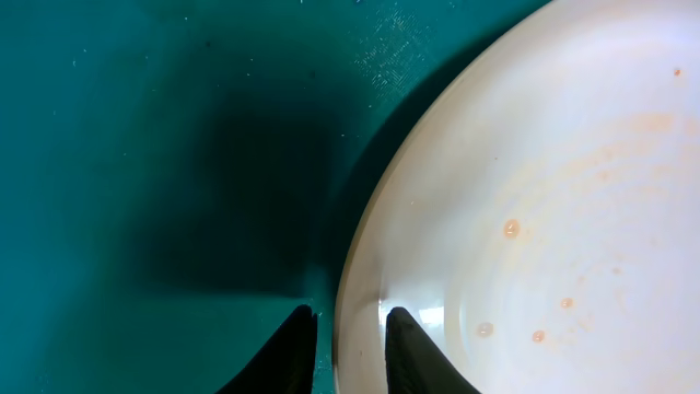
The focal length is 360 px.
If the image were mistakenly rotated a full 360 degrees, which side of centre would the turquoise tray at (130, 164) land on, right or left? -> left
To reach the turquoise tray at (130, 164) from the image centre, should the gripper move away from or towards the image's left edge? -> towards
Is the horizontal gap from the smeared white plate at (547, 197) to the right edge bigger than half the image width? -> no
